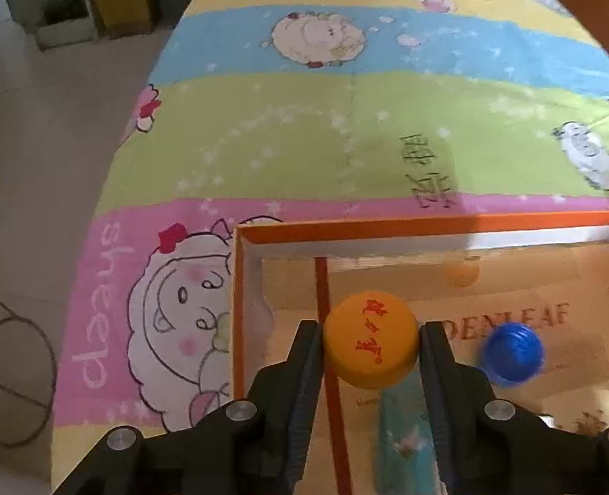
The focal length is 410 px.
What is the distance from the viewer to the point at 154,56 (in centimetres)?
124.1

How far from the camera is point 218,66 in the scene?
0.311 m

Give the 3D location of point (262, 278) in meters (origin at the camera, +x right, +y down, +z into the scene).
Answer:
(-0.021, 0.015, 0.197)

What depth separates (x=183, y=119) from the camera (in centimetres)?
27.6

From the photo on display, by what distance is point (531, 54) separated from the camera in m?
0.323

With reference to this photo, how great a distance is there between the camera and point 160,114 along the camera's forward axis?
281mm

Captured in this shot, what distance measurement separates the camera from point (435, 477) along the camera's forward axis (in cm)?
14.2

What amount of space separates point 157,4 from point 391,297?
1566 millimetres

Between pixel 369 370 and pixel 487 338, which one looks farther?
pixel 487 338

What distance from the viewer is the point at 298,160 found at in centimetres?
24.9

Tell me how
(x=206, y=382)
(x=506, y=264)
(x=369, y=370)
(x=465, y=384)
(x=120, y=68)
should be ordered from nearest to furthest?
(x=465, y=384) → (x=369, y=370) → (x=206, y=382) → (x=506, y=264) → (x=120, y=68)

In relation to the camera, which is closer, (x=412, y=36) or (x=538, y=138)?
(x=538, y=138)

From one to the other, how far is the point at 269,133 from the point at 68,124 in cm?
115.8

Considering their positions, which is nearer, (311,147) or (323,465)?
(323,465)

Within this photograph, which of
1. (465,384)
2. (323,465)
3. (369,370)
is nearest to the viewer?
(465,384)

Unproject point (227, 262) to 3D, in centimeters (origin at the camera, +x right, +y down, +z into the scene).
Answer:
(-4.1, 0.8, 21.2)

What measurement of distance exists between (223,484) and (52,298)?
3.071 feet

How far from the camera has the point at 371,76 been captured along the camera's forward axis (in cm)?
29.5

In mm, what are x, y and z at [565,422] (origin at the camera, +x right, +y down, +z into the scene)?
(122, 89, 154)

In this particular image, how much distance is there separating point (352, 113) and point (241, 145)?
8.0 cm

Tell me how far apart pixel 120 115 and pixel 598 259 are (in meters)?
1.241

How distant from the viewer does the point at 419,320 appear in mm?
188

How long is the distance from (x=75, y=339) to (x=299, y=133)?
0.618ft
